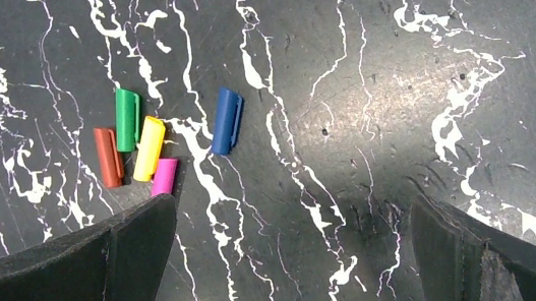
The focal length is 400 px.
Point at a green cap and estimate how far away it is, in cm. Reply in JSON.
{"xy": [128, 102], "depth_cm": 25.9}
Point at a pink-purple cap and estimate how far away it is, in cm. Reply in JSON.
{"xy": [165, 175], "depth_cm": 25.6}
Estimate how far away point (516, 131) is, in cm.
22.7
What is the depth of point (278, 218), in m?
0.254
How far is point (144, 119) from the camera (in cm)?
26.8
